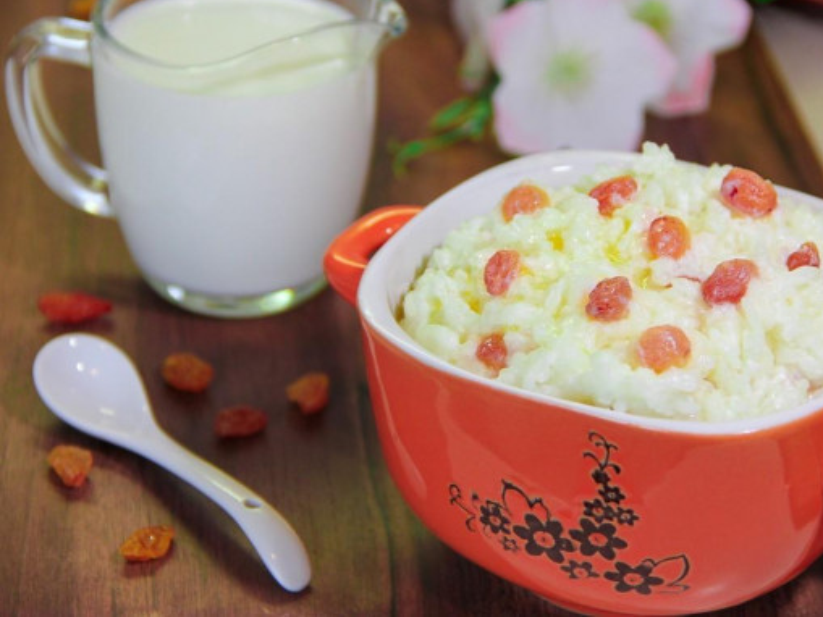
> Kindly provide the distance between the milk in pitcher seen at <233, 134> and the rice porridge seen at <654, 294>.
It's about 12.6 centimeters.
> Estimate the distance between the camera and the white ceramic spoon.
44.6 centimeters, roughly.
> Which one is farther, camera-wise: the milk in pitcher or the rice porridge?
The more distant is the milk in pitcher.
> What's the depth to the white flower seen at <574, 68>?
54.0 centimeters from the camera.
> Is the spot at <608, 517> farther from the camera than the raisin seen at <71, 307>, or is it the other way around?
The raisin seen at <71, 307> is further away.
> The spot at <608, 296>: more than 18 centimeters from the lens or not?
Yes
